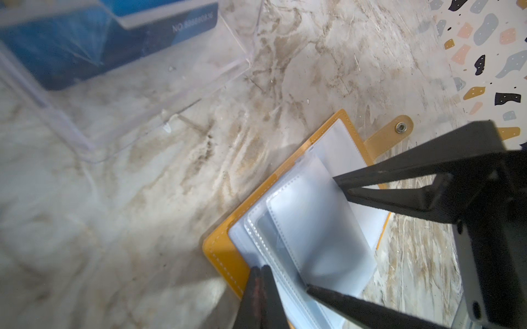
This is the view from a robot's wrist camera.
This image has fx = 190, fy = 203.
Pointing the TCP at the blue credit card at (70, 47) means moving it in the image up.
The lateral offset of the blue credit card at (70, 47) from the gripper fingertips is 6 centimeters left.
